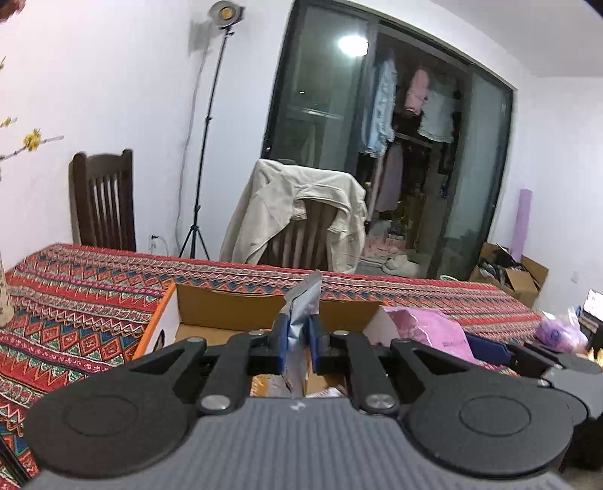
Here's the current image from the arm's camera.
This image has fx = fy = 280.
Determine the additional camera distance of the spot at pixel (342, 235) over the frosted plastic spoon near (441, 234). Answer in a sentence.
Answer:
This photo doesn't show any frosted plastic spoon.
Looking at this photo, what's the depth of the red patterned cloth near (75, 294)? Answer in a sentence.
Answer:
The red patterned cloth near (75, 294) appears at a camera distance of 15.2in.
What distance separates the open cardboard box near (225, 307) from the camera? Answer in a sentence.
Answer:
The open cardboard box near (225, 307) has a depth from the camera of 15.9in.
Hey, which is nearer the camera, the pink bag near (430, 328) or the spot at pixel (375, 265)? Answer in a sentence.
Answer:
Of the pink bag near (430, 328) and the spot at pixel (375, 265), the camera is closer to the pink bag near (430, 328).
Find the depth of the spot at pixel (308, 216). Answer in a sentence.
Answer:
The camera sees the spot at pixel (308, 216) at a depth of 48.5in.
